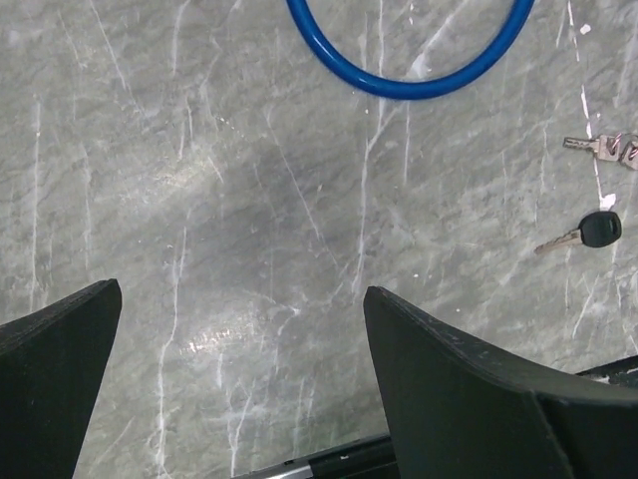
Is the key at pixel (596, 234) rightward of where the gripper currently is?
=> yes
